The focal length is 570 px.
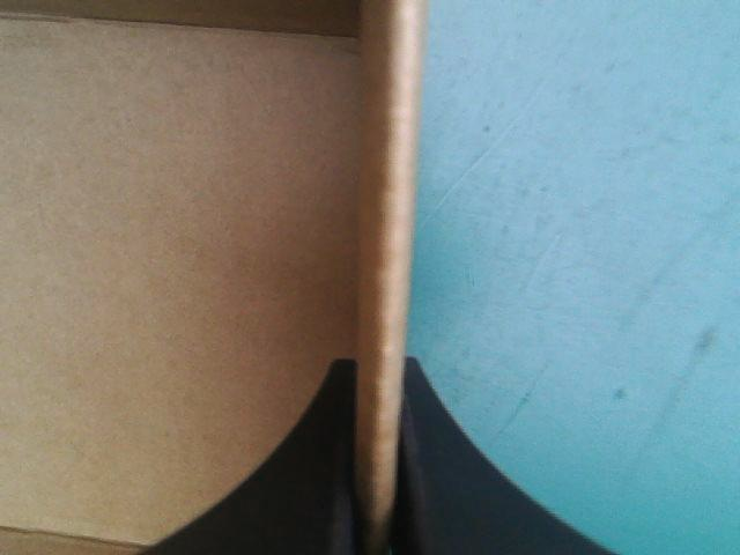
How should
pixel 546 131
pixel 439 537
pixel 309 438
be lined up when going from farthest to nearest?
pixel 546 131 → pixel 309 438 → pixel 439 537

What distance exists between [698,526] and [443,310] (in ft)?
0.458

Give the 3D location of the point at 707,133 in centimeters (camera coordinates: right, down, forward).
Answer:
(12.2, -4.2, 20.8)

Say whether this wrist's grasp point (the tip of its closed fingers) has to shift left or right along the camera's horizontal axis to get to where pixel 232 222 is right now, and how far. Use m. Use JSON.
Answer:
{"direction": "left", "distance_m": 0.045}

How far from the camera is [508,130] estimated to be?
0.209 metres

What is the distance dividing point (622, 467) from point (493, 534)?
19.8 cm

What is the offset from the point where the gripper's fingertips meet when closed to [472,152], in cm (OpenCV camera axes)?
(3.7, -6.9, 8.8)

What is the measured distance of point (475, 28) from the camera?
203mm

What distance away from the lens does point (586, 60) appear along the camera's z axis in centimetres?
20.4

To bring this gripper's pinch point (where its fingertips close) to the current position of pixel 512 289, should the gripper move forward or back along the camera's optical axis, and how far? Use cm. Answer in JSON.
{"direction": "forward", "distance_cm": 9.7}

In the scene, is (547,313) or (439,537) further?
(547,313)

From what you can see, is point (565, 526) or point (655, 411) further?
point (655, 411)

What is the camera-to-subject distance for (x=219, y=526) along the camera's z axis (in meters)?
0.064

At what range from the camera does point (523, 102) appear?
0.207 metres

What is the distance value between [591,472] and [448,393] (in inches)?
2.62

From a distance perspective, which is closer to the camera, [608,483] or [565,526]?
[565,526]

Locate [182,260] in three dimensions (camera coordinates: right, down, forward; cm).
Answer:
(-6.0, 0.3, 18.6)

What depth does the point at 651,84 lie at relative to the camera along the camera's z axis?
20.5cm

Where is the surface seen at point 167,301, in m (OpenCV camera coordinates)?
(-0.066, 0.017, 0.189)

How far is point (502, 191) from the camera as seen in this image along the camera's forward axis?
0.213 meters

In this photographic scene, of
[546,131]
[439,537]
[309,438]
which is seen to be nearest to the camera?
[439,537]

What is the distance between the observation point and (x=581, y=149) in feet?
0.689

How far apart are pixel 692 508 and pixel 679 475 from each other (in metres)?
0.016

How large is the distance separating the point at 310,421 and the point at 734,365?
202 millimetres

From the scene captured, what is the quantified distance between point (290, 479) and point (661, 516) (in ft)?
0.720

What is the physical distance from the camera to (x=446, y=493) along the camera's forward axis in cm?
7.3

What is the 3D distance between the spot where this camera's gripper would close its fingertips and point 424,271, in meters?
0.101
